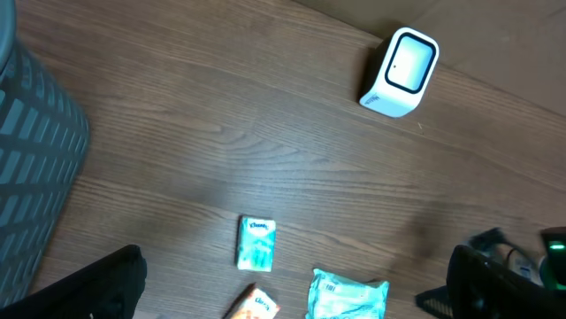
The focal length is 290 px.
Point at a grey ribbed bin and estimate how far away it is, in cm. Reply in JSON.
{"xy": [44, 123], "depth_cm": 24.7}
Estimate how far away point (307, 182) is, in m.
0.48
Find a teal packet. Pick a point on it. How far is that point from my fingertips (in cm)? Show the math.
Where the fingertips would meet: pixel (281, 262), depth: about 9.5 cm
Teal packet: pixel (342, 299), depth: about 46.1 cm
Forward = object depth - fingertip depth = 46.1 - 9.5 = 36.6 cm
Right of the fingertips: about 9.5 cm
Down from the fingertips: about 19.1 cm
Distance = sqrt(forward^2 + right^2 + down^2) = sqrt(36.6^2 + 9.5^2 + 19.1^2) = 42.4 cm
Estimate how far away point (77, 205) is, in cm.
38.8
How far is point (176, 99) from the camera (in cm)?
43.6
